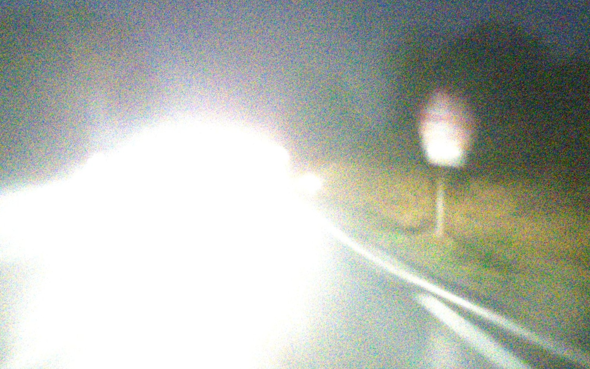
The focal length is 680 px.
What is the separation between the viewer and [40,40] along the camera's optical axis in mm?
48203

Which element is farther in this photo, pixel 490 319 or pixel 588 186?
pixel 588 186

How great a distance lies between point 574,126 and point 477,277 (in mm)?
6436

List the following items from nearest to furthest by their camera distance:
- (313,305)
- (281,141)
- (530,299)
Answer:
1. (313,305)
2. (530,299)
3. (281,141)

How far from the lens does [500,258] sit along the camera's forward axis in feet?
40.5

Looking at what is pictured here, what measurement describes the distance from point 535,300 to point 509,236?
19.8 feet

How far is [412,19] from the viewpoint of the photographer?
13.7 meters

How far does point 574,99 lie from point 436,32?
3047 millimetres

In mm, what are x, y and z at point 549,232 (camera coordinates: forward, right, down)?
(13423, 4929, 880)

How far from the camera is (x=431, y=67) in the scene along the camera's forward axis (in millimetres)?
13802

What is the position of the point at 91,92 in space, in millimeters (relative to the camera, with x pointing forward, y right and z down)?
(34984, -10705, -4600)

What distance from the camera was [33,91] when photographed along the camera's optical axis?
4321cm

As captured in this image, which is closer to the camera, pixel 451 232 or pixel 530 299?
pixel 530 299

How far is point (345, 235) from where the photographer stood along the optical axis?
15.0 metres

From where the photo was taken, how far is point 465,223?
55.0ft

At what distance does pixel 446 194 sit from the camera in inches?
850

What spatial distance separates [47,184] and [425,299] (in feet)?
94.8

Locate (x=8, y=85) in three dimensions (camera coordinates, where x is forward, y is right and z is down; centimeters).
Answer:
(4227, -1833, -601)

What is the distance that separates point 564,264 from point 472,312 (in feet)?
13.6

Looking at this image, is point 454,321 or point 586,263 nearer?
point 454,321

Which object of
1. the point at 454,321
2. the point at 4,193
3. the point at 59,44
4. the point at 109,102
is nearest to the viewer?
the point at 454,321

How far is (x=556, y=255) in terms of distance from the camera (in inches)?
493

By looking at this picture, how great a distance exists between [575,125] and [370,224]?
6.04 metres
